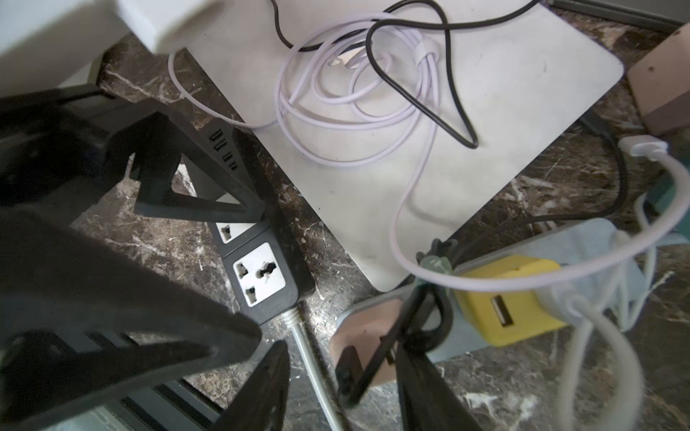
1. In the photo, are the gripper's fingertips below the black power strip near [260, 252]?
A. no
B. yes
B
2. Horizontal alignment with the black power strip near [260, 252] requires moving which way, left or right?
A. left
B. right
A
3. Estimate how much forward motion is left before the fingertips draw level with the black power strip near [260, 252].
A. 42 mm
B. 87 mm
B
